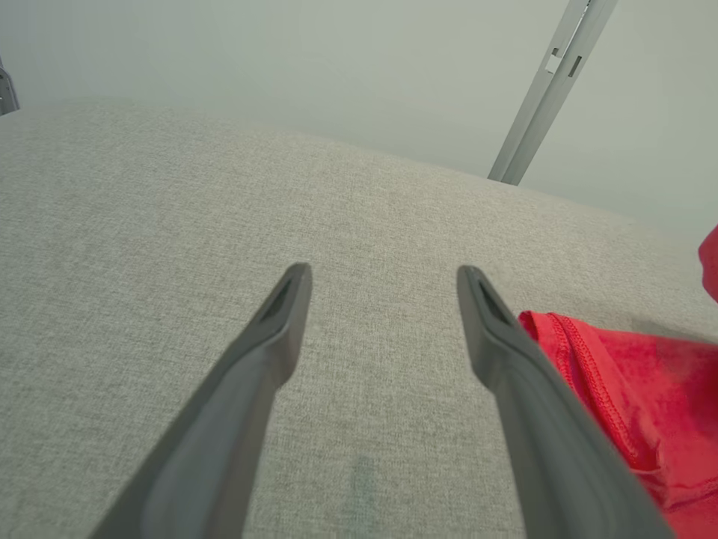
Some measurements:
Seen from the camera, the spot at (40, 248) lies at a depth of 20.3cm.
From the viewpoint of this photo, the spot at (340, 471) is 15.6cm away.
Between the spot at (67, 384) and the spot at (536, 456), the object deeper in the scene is the spot at (67, 384).
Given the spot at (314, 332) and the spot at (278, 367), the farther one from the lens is the spot at (314, 332).
